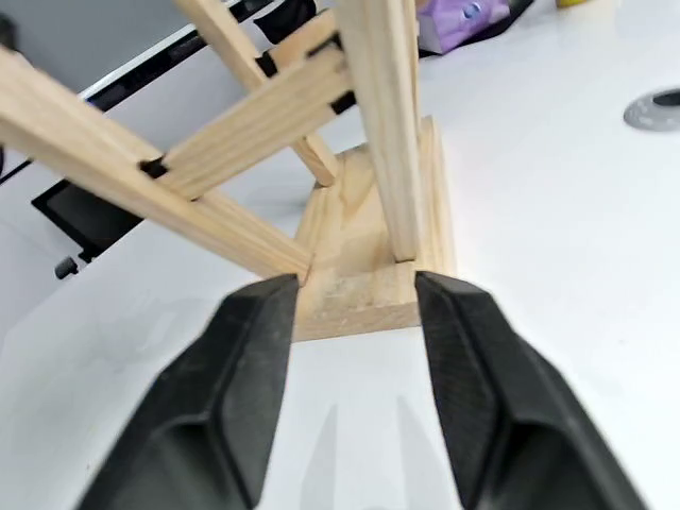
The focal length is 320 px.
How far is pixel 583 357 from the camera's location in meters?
0.152

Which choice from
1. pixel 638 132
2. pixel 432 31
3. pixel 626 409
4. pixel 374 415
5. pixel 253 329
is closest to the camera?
pixel 253 329

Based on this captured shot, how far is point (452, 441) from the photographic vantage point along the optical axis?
0.227ft

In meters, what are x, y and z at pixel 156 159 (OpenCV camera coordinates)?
(-0.089, -0.053, 0.153)

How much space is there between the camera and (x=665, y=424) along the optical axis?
0.403 feet

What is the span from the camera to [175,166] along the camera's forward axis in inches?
5.90

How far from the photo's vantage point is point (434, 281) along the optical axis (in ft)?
0.272

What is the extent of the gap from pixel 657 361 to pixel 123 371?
390 mm

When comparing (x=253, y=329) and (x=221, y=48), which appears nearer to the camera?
(x=253, y=329)

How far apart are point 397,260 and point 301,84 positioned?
12.2 cm

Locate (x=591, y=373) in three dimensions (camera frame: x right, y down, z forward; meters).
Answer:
(0.112, 0.046, 0.146)

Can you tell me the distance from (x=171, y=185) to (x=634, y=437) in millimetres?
228

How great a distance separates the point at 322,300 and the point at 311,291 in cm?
1.5

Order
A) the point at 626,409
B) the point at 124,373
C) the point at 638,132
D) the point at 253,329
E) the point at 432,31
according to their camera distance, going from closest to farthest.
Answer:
the point at 253,329, the point at 626,409, the point at 638,132, the point at 124,373, the point at 432,31

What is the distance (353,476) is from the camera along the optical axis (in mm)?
160

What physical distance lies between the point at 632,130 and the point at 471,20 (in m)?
0.383

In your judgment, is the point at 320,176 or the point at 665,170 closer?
the point at 665,170

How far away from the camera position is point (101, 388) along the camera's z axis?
0.305m

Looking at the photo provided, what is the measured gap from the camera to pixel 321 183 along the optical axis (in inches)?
13.27

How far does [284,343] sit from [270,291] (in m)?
0.015

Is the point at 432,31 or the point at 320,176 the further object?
the point at 432,31

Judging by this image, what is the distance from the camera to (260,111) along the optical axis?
0.437 feet

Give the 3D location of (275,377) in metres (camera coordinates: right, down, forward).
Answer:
(-0.016, 0.025, 0.076)
